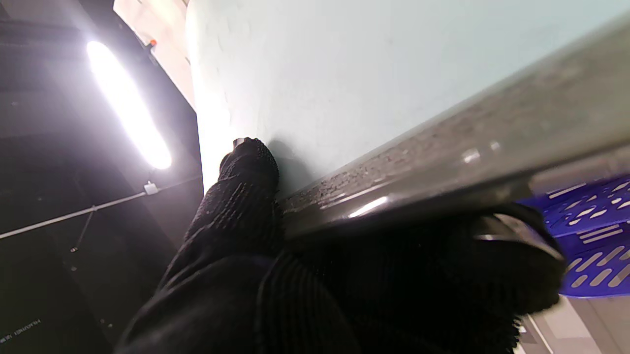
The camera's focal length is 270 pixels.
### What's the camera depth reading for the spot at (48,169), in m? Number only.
1.92

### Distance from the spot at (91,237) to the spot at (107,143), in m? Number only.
0.75

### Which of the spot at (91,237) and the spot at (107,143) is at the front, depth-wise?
spot at (91,237)

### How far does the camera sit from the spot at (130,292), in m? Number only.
1.73

